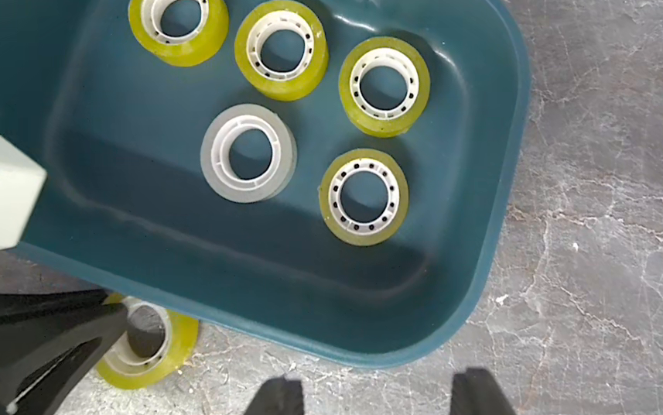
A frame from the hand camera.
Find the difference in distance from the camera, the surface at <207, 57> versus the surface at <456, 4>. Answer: 5.5cm behind.
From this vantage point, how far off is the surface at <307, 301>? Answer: 26.6cm or so.
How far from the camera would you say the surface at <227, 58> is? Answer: The surface at <227, 58> sits about 28.9cm away.
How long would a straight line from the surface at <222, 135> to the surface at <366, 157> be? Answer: They're about 7.5cm apart.
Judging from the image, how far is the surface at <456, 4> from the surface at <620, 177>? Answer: Looks like 13.0cm.
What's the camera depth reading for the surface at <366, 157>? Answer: It's about 26.6cm away.
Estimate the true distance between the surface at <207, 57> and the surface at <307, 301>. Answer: Around 13.5cm.
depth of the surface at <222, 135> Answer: The camera is 27.3cm from the surface at <222, 135>.
